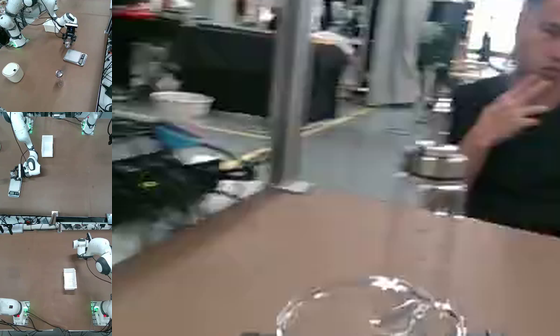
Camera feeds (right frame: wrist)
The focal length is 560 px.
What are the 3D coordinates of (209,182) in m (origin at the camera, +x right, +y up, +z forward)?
(-0.171, -0.020, 0.798)

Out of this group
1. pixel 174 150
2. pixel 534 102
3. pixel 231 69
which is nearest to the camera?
pixel 174 150

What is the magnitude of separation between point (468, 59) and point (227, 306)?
21.018 feet

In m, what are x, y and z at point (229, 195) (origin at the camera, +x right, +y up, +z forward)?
(-0.147, -0.039, 0.812)

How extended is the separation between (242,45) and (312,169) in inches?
69.94

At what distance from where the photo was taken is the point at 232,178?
2.771 feet

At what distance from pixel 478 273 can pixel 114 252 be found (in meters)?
0.397

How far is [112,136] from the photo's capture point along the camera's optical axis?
84.1 cm

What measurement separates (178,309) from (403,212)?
0.701 feet

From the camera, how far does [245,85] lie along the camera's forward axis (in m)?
5.260

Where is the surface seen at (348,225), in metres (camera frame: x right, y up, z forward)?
(0.018, -0.077, 0.745)

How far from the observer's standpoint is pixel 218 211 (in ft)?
2.451

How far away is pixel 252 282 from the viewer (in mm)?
562

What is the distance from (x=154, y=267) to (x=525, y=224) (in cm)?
85.2

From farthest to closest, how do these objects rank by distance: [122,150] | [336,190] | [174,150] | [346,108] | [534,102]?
[346,108] > [534,102] > [336,190] > [174,150] > [122,150]

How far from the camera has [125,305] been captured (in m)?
0.499

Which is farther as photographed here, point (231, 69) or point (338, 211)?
point (231, 69)

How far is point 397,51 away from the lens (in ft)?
21.733

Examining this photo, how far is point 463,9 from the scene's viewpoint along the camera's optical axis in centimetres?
648.1

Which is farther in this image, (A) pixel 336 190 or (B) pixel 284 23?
(A) pixel 336 190

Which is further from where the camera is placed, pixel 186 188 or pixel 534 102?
pixel 534 102

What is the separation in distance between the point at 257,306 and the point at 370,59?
6.263 m

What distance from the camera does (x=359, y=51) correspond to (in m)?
6.557
